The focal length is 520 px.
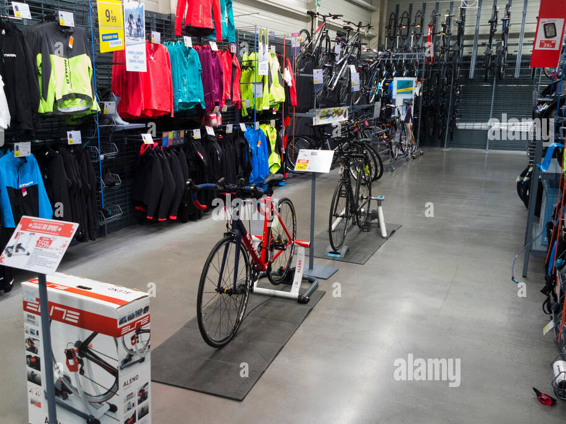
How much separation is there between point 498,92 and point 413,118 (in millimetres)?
2379

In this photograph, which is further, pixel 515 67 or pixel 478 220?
pixel 515 67

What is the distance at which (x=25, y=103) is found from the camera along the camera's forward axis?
4.25 meters

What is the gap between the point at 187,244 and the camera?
5672 millimetres

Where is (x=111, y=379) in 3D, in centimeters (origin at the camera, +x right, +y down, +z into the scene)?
(-74, 72, 215)

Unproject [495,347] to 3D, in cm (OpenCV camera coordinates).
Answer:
(141, 91, 353)

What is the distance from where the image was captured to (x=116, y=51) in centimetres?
537

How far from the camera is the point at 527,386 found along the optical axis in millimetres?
3057

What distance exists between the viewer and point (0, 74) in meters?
4.11

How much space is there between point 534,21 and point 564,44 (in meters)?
10.7

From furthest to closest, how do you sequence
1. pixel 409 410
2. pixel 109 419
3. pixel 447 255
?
pixel 447 255 → pixel 409 410 → pixel 109 419

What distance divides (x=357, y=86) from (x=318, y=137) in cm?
147

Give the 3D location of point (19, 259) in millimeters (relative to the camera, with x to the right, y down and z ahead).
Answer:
(-1023, 182, 1936)

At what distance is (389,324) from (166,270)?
212cm

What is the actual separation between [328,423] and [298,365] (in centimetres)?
60

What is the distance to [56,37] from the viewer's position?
4.48 metres

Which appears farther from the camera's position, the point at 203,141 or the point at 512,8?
the point at 512,8

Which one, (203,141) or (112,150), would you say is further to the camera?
(203,141)

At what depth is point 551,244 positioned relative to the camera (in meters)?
4.22

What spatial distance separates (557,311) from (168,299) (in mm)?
2843

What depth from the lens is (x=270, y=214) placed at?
388 cm

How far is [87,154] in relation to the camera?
16.3ft

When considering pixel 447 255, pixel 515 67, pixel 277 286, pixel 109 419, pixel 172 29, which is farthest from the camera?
pixel 515 67
